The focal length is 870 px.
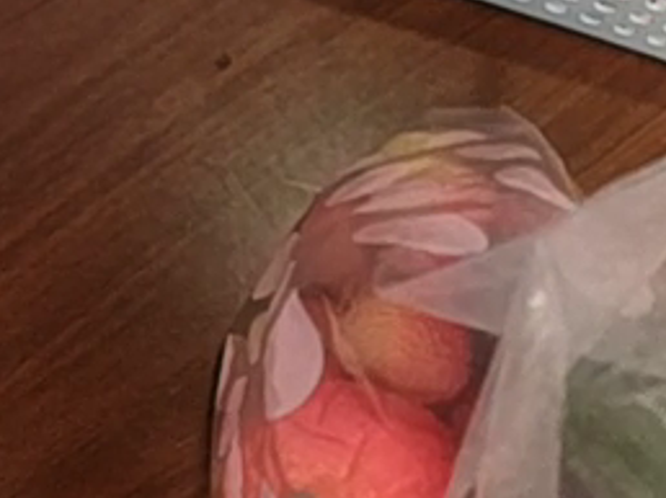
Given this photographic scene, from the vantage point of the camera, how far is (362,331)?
0.156 meters

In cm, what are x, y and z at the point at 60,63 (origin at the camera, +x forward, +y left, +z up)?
(32.2, 10.7, 6.9)

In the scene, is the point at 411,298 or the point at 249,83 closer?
the point at 411,298

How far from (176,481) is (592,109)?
21.8 cm

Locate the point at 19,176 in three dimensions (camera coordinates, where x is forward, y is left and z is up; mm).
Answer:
(315, 119, 25)

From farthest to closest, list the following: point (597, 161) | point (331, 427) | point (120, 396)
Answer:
point (597, 161)
point (120, 396)
point (331, 427)

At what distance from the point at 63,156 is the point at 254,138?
2.89 inches

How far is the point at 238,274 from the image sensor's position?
31.8cm

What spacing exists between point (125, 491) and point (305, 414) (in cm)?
17.6

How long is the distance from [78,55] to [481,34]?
0.526 feet

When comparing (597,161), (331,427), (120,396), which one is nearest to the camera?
(331,427)

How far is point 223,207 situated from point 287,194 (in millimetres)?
25

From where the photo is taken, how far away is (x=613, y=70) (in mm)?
342

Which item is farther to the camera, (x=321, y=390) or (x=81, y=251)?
(x=81, y=251)

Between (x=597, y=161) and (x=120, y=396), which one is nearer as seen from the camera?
(x=120, y=396)

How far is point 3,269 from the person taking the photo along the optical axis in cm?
31.0

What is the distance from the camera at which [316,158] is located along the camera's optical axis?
0.326 m

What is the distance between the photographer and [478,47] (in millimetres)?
338

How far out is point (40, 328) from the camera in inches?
12.17

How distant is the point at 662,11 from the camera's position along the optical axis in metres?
0.289

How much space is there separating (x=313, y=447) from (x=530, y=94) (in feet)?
0.738

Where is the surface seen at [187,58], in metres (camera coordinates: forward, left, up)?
(0.326, 0.057, 0.072)

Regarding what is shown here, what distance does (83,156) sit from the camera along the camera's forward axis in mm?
318
